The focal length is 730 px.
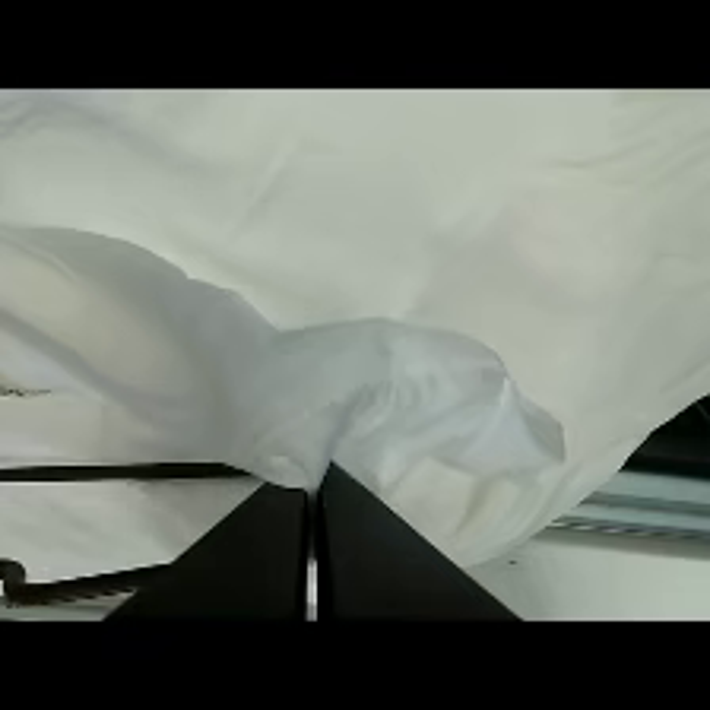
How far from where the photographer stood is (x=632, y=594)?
41.9 cm

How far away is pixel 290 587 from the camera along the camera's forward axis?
0.109 m

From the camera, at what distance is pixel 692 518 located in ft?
1.296

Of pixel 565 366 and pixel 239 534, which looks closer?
pixel 239 534

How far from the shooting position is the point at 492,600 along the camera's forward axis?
0.351ft

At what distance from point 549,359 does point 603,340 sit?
0.087ft

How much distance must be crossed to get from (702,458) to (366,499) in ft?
0.994

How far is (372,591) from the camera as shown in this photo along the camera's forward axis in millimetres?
108

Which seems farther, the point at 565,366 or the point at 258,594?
the point at 565,366

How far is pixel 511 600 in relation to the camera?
42.5 centimetres

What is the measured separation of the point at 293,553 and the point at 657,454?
1.038ft

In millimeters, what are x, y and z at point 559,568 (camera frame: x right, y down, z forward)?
(142, 99, 412)

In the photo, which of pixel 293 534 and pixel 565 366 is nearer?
pixel 293 534

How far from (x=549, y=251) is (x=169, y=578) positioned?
0.857 feet

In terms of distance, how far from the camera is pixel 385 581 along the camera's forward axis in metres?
0.110

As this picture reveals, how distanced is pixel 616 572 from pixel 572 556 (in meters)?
0.028

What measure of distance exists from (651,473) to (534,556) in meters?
0.077

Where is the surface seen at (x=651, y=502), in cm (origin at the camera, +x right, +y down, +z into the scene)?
(18.5, 5.8, 39.2)

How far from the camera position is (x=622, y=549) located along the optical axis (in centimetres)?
40.5

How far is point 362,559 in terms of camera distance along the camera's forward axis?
118 millimetres

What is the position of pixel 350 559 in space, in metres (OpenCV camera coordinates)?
(0.007, 0.028, 0.121)
